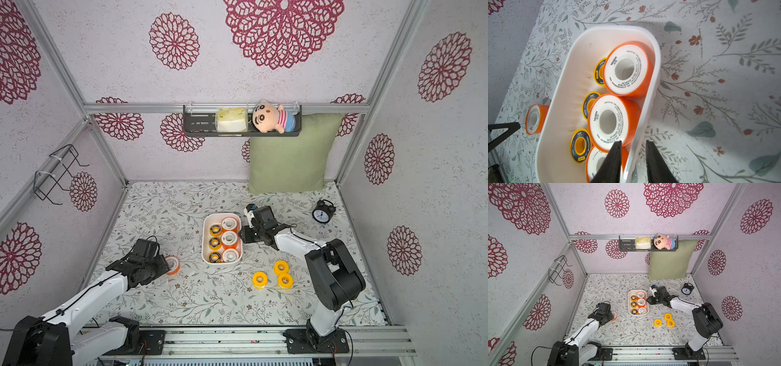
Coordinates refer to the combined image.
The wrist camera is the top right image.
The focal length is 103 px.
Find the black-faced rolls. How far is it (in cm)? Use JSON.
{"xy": [573, 142], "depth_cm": 20.0}
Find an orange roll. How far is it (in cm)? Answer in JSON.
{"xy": [609, 74], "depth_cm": 15.3}
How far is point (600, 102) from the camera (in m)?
0.152
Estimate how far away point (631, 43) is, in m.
0.145
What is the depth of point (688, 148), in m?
0.140
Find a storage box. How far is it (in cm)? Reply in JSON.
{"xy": [562, 102], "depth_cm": 18.3}
